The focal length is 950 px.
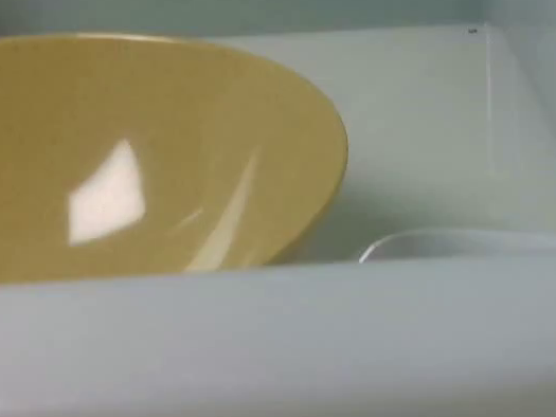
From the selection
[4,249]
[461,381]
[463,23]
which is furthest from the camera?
[463,23]

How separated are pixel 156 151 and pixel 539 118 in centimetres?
21.5

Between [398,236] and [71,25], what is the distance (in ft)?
0.99

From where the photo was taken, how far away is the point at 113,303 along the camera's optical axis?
0.470 feet

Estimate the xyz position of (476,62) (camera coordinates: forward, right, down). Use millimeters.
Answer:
(559, 117, -87)

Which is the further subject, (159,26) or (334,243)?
(159,26)

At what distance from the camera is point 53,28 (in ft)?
2.00

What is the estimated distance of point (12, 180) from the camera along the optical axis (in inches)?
15.48

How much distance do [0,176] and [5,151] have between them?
0.033 feet

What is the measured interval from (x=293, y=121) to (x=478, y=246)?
0.10 m

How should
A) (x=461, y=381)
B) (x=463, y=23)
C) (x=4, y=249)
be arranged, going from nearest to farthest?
(x=461, y=381)
(x=4, y=249)
(x=463, y=23)

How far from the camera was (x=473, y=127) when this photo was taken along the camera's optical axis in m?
0.49

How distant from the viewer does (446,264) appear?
0.15 meters

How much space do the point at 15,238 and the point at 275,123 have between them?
0.378ft

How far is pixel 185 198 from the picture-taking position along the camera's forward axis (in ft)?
1.24

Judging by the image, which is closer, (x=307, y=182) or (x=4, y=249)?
(x=307, y=182)

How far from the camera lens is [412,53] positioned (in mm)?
578

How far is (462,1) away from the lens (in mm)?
597

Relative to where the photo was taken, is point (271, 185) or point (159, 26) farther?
point (159, 26)

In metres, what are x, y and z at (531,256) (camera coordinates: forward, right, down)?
(0.147, 0.040, 0.008)

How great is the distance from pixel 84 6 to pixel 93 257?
0.873 ft

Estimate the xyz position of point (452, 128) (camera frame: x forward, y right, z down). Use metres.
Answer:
(0.494, 0.091, -0.042)

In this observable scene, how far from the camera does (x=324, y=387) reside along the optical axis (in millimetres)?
128
